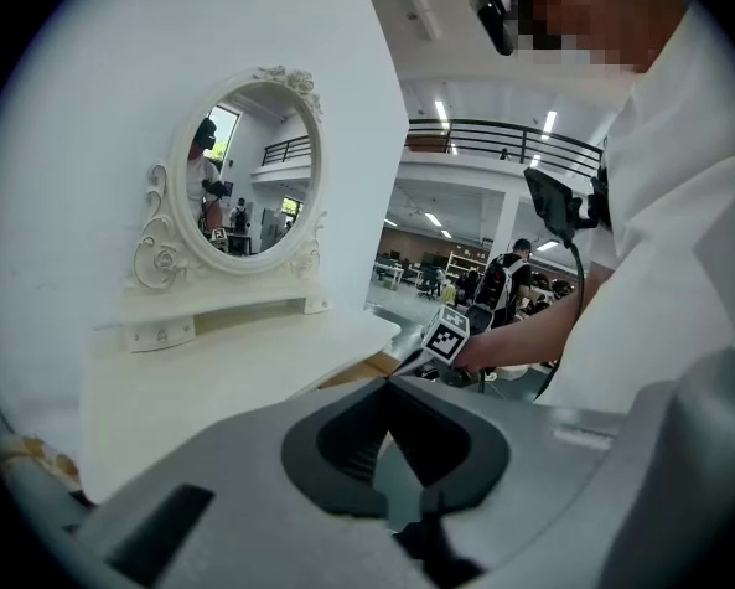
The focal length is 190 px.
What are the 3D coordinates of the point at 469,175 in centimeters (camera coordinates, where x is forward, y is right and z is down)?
(233.8, 154.5, -183.5)

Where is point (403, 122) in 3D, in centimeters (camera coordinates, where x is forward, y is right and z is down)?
(96.2, 22.5, -115.4)

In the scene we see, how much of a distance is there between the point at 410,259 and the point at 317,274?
464.9cm

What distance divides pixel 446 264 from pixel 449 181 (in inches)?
100.56

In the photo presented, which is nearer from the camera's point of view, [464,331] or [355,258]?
[464,331]

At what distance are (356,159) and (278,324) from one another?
813 millimetres

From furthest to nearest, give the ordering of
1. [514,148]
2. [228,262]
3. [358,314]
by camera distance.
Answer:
1. [514,148]
2. [358,314]
3. [228,262]

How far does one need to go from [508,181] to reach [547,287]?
62.58 inches

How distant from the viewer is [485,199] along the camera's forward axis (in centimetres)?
265.0

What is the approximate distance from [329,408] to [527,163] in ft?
12.851

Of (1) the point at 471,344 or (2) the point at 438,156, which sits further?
(2) the point at 438,156

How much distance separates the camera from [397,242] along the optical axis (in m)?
5.157

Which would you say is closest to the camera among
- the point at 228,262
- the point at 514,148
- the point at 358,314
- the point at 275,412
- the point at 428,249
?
the point at 275,412

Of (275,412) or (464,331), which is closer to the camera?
(275,412)

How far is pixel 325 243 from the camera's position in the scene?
2.712 feet

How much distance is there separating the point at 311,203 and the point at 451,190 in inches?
126.73

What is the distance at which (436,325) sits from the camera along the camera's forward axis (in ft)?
1.043

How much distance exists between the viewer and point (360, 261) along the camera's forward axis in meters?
1.132

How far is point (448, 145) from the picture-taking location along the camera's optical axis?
2509mm

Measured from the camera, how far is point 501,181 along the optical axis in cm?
207.8

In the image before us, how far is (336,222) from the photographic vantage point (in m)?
0.843

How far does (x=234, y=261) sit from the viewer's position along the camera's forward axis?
0.511 m

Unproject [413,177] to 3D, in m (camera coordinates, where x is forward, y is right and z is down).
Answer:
(2.872, 0.782, -2.036)
